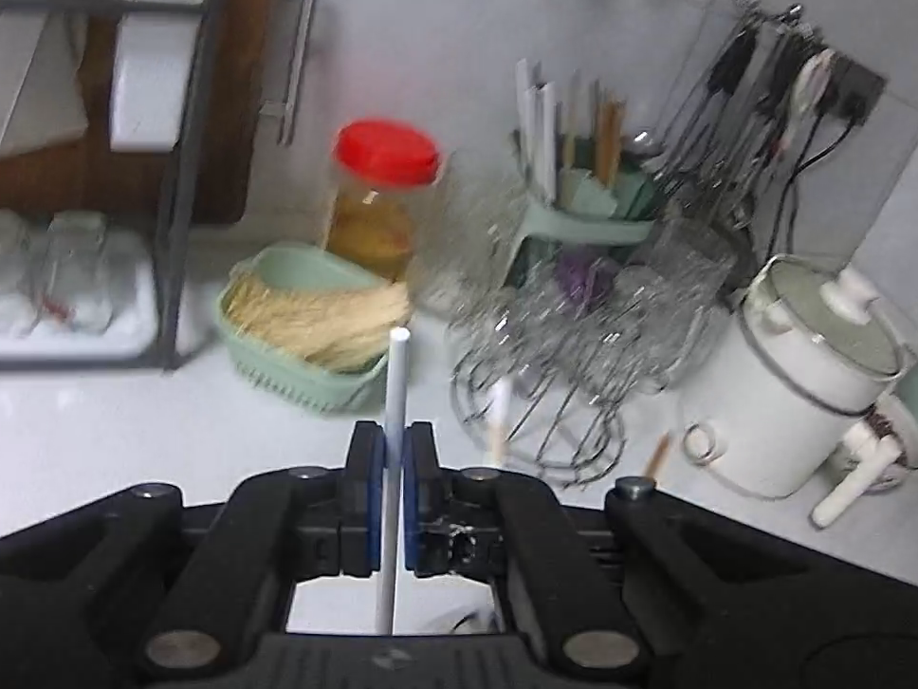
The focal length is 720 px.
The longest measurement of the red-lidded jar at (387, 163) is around 0.129 m.
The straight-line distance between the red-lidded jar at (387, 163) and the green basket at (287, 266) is 0.122 m.
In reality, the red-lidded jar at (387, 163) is 0.082 m wide.
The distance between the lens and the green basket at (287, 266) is 0.609 m.
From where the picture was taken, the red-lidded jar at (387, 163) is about 0.586 m away.
